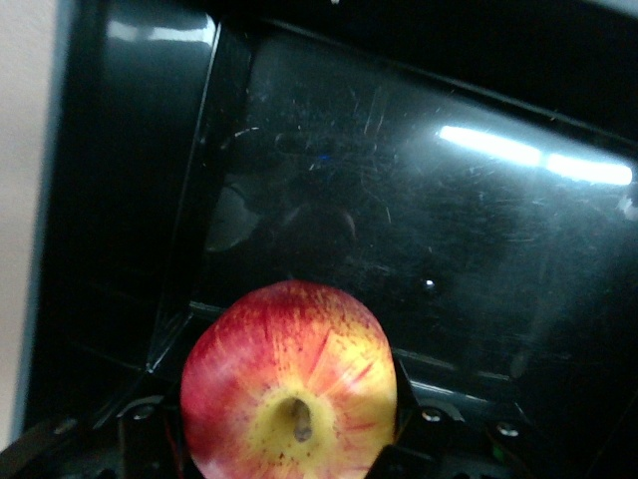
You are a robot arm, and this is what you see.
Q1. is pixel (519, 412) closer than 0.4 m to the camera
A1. yes

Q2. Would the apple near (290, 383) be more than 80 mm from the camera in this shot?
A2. yes

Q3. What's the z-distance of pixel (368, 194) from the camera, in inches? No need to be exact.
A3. 8 in

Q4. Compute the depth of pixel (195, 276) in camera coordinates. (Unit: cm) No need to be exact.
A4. 23 cm

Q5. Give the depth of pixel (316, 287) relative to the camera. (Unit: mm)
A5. 136 mm

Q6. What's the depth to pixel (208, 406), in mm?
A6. 110 mm

